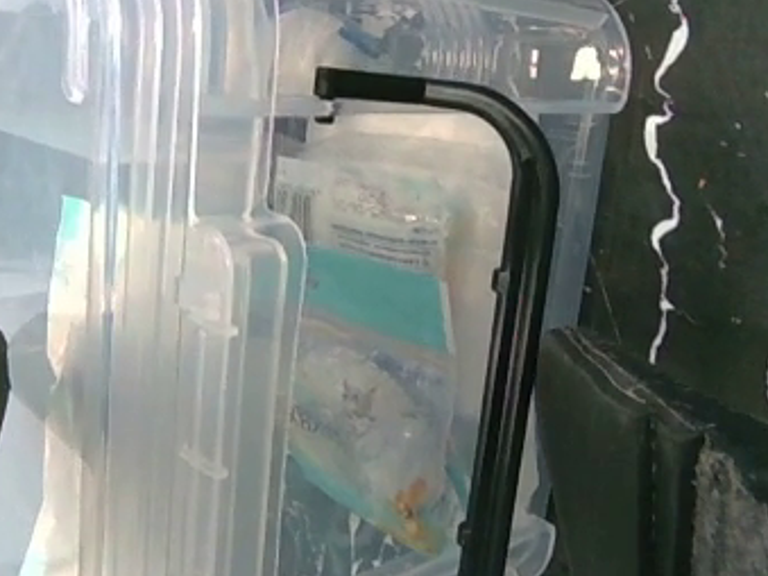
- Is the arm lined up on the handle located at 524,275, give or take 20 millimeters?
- No
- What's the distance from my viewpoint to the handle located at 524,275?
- 146 millimeters
